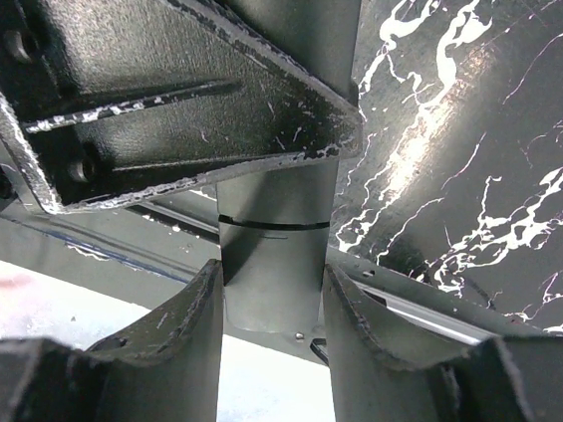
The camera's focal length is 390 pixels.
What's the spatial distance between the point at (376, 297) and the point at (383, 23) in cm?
25.6

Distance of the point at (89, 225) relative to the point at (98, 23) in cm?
31.2

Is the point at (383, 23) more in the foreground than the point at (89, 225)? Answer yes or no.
Yes.

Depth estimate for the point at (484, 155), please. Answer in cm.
30.1

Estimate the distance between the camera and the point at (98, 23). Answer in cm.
8.8

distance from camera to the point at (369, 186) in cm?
32.3

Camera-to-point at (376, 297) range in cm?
39.7

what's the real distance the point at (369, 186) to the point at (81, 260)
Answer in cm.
28.6

